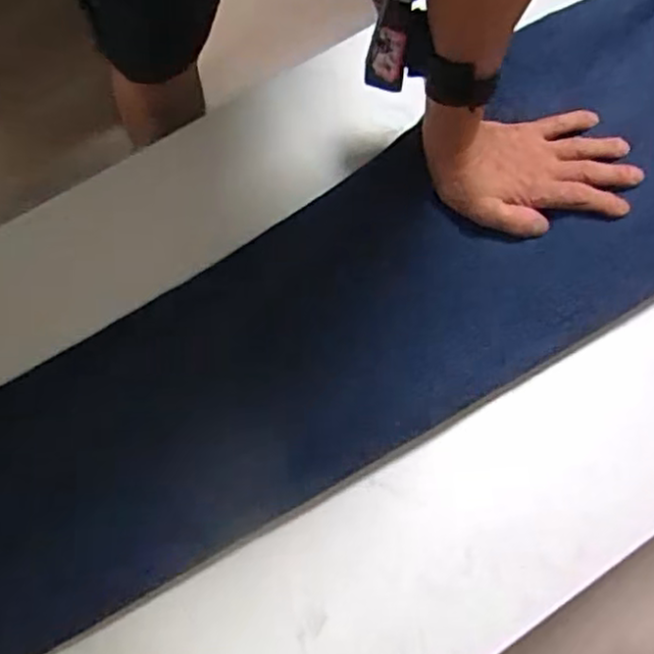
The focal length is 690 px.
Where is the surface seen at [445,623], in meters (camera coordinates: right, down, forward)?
(0.084, 0.209, 0.477)

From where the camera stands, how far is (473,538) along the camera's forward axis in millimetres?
493

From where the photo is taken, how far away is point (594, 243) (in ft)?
1.862

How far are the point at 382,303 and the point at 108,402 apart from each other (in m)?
0.234

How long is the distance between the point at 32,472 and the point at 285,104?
1.229 feet

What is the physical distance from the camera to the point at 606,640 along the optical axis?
0.858 m

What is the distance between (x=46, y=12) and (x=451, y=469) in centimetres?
94.4

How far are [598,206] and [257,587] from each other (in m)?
0.409

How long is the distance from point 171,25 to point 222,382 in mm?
348

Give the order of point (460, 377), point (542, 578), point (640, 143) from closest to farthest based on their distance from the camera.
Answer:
point (542, 578) → point (460, 377) → point (640, 143)

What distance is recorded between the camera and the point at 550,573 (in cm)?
47.7

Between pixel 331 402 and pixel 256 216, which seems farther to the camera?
pixel 256 216

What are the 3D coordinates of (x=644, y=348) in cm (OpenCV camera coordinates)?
(25.4, 1.8, 54.0)

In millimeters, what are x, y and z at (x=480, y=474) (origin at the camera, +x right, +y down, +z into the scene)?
(115, 110, 505)

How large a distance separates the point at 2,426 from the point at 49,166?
2.113ft

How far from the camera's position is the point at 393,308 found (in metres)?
0.554

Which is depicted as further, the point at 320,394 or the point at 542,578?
the point at 320,394

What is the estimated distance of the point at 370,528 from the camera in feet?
1.656

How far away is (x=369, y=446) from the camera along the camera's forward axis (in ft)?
1.725

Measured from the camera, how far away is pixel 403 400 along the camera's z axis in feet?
1.743

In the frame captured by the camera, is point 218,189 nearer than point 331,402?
No

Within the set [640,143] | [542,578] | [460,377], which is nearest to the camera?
[542,578]

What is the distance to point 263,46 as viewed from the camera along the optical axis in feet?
4.200
